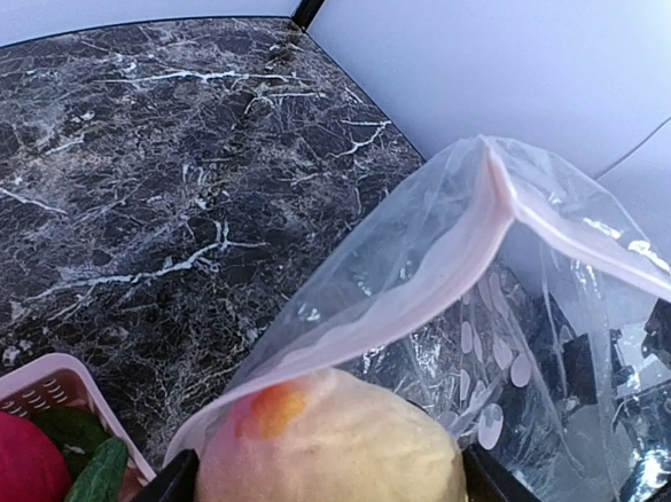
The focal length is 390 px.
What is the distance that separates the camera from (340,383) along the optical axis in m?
0.087

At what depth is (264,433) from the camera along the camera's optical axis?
0.071m

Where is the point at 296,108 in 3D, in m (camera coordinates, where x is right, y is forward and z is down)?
(-0.053, 0.522, -0.198)

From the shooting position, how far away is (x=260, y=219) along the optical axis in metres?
0.395

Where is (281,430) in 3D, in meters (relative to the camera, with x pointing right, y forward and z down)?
(-0.010, 0.071, 0.035)

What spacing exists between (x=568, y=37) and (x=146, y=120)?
23.37 inches

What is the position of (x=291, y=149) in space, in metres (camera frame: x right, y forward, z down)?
(-0.053, 0.473, -0.125)

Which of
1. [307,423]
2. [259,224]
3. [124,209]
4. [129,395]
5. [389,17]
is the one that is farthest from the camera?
[389,17]

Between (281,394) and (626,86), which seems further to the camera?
(626,86)

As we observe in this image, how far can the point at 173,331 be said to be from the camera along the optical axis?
0.293 m

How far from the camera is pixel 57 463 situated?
13.7 centimetres

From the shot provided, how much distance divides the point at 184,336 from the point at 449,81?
1.906ft

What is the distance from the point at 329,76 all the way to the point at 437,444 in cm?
63.4

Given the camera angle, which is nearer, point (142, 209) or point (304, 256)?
point (142, 209)

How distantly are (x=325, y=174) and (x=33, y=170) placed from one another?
0.330 m

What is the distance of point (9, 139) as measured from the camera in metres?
0.282

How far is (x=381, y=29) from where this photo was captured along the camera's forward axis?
0.656 metres

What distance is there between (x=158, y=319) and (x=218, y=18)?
1.684 feet

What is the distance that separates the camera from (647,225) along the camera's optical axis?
19.14 inches

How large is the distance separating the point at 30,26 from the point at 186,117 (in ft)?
0.888

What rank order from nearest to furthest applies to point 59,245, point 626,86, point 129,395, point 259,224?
1. point 129,395
2. point 59,245
3. point 259,224
4. point 626,86

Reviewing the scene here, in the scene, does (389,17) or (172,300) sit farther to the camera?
(389,17)

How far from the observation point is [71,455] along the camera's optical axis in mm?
166
